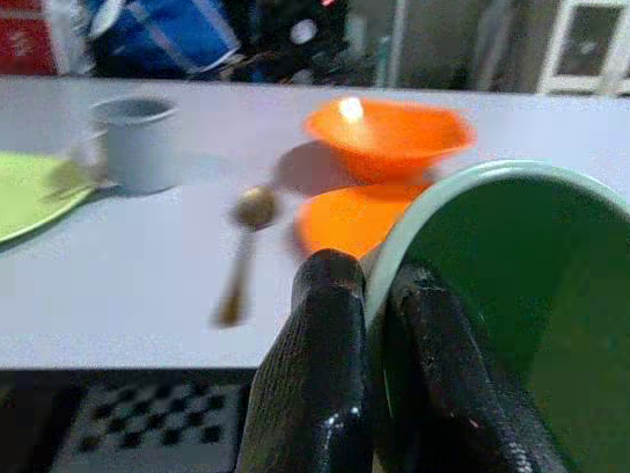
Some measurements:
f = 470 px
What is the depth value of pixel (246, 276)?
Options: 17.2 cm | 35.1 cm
35.1 cm
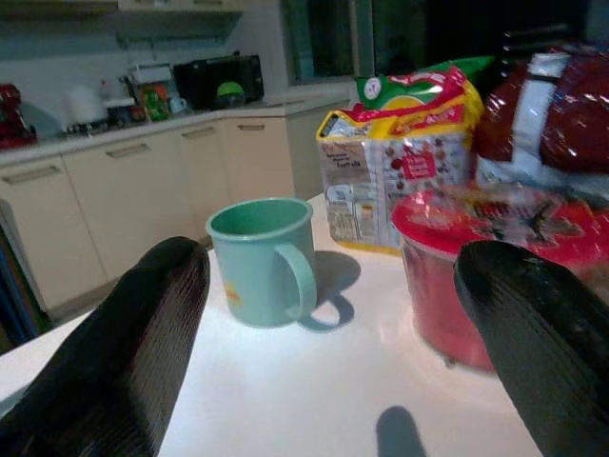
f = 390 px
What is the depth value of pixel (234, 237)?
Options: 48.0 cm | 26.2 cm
26.2 cm
